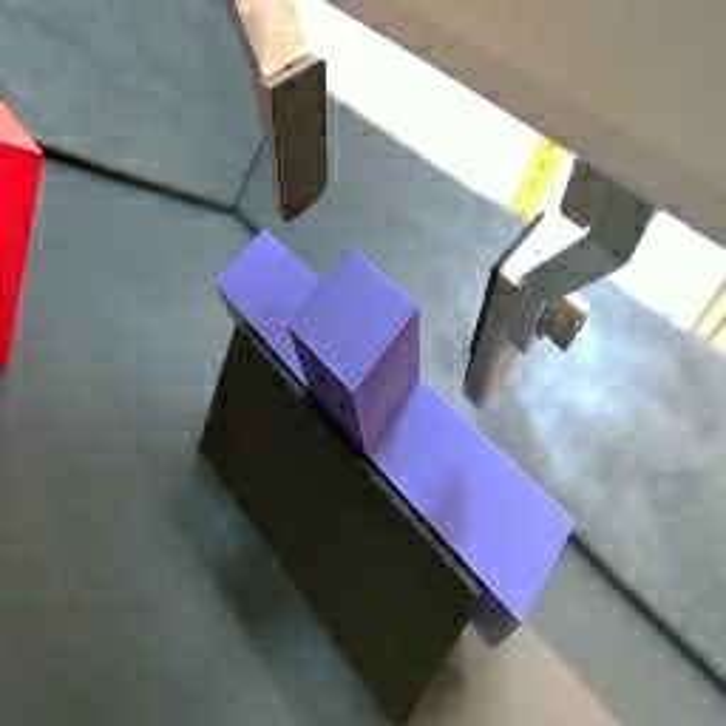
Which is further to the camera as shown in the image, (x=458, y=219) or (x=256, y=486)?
(x=458, y=219)

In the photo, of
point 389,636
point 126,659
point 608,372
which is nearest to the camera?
point 126,659

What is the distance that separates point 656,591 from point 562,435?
0.102m

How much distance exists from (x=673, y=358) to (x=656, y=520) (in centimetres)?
11.8

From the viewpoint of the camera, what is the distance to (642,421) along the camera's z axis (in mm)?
360

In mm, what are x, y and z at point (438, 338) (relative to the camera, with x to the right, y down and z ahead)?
(78, -19, 413)

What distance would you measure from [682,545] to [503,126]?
39.7 centimetres

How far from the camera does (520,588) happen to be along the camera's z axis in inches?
5.28

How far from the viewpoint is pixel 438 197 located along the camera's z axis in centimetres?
49.1

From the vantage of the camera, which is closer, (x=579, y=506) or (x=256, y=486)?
(x=256, y=486)

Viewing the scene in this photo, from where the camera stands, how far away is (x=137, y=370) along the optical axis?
21.7cm

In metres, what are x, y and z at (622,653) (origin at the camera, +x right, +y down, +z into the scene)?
(0.156, 0.125, 0.255)

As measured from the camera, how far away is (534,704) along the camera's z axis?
0.189 metres

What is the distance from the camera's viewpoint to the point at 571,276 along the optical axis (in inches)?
3.81

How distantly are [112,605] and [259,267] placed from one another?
0.370 feet

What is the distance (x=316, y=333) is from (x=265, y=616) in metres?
0.077

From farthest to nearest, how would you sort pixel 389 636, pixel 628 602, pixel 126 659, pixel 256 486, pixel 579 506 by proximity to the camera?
1. pixel 579 506
2. pixel 628 602
3. pixel 256 486
4. pixel 389 636
5. pixel 126 659

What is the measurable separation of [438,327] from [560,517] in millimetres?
286

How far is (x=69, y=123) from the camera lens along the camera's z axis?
0.362m

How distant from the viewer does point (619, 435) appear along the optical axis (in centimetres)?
35.7

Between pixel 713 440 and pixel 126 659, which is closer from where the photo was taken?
pixel 126 659

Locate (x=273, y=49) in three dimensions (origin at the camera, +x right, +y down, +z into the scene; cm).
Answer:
(-2.5, -7.3, 13.6)

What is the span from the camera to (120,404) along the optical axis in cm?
19.3
